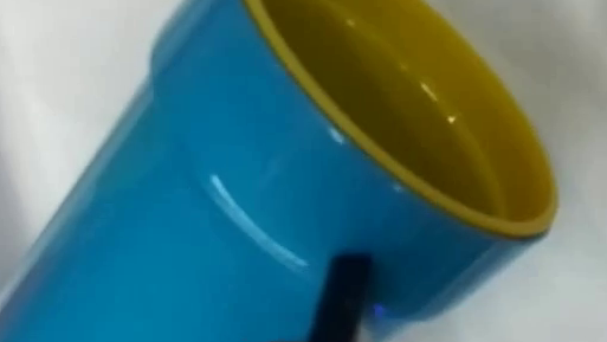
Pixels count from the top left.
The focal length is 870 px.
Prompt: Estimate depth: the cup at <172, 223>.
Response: Around 0.164 m

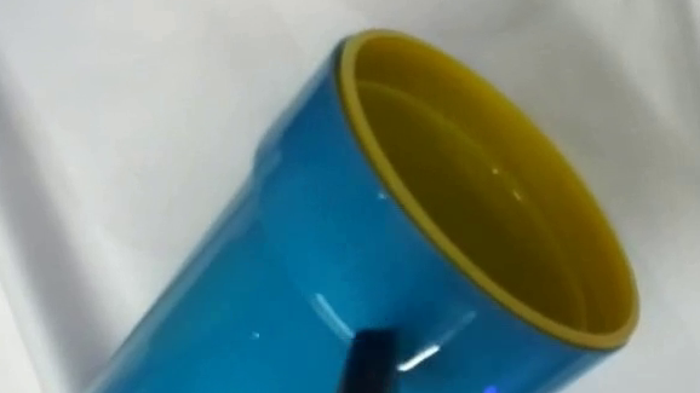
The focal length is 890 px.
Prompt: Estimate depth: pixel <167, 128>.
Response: Around 0.280 m

